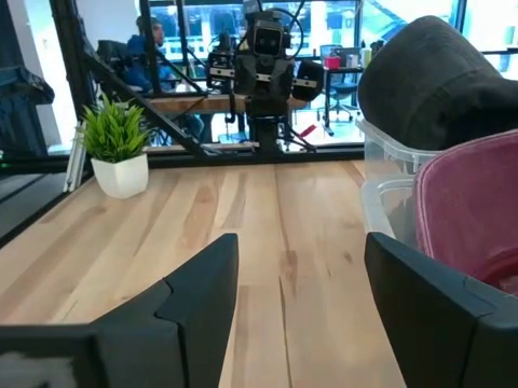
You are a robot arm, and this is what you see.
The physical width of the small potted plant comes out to 9.2 centimeters.
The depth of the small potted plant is 55.5 centimeters.
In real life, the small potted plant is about 15.7 centimeters long.
